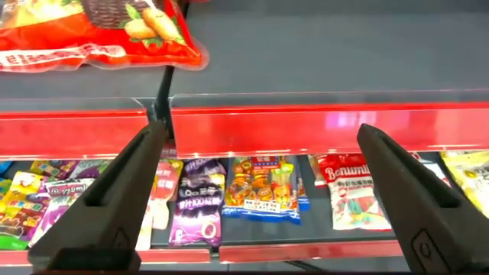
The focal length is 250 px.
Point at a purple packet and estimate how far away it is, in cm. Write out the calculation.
Position in the image: (195, 224)
Edges: (195, 241), (199, 176)
Size in pixels = sqrt((199 - 195)^2 + (241 - 176)^2) = 65 px
True size ≈ 13.2 cm
Depth = focal length * true size / size in pixels = 250 * 13.2 / 65 = 50.8 cm
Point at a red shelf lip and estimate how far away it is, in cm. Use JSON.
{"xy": [364, 248], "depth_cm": 47.8}
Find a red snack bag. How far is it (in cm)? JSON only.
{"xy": [62, 33], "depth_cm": 19.0}
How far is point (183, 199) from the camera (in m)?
0.513
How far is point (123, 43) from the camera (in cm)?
18.9
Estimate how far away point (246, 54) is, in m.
0.205
